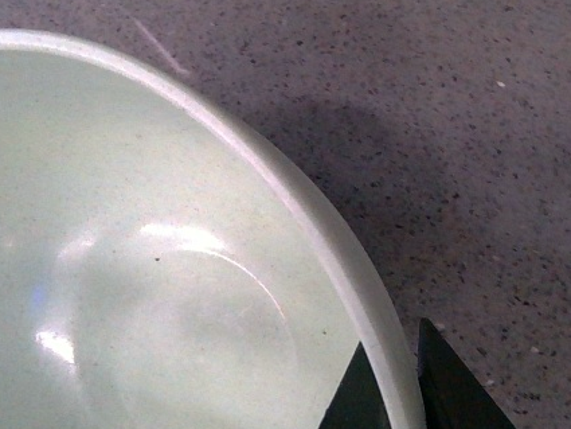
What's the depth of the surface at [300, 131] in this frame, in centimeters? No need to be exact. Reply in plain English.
From where the picture was taken, the surface at [300, 131] is about 26cm away.
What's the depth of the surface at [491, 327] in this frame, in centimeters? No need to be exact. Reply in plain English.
From where the picture was taken, the surface at [491, 327] is about 20cm away.
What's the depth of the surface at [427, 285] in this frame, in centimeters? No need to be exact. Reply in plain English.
From where the picture was taken, the surface at [427, 285] is about 22cm away.
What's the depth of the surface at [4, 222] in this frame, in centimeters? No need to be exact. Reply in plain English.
From where the picture was taken, the surface at [4, 222] is about 15cm away.
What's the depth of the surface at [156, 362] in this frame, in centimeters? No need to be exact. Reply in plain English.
From where the picture was taken, the surface at [156, 362] is about 15cm away.
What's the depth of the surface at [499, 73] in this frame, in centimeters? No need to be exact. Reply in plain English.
From where the picture was taken, the surface at [499, 73] is about 23cm away.
